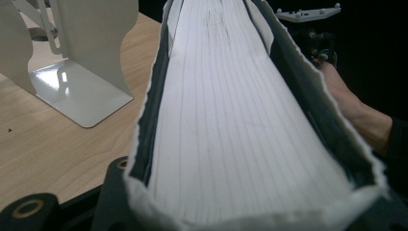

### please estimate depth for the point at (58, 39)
31.5 cm

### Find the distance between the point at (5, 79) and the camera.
27.6 cm

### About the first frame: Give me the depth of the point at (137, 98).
32.7 cm

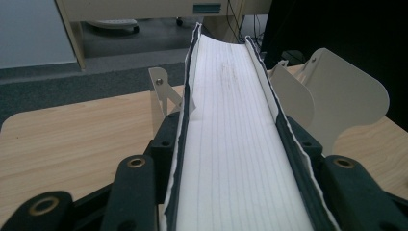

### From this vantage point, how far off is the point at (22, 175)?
31.2 cm

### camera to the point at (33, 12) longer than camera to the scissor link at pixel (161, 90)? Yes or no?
yes

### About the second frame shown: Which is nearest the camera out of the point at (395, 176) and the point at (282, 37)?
the point at (395, 176)

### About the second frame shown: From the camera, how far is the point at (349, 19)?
112.3 cm

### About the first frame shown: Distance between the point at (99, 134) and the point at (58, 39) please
17.4 cm

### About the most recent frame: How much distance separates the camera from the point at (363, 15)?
105.2 cm

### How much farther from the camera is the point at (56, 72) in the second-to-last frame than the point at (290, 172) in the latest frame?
23.8 cm

